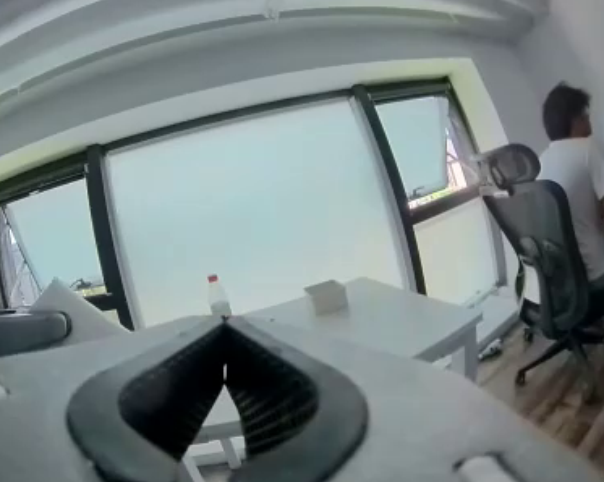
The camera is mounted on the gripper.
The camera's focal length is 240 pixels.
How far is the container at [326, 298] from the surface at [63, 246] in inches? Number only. 59.6
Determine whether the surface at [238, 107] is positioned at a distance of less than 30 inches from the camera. no
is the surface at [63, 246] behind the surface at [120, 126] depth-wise yes
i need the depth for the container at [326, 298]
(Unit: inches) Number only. 33.7
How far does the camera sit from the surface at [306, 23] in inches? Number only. 38.5
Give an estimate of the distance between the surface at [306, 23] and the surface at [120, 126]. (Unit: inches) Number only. 44.1
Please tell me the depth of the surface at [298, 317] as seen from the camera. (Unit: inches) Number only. 34.4
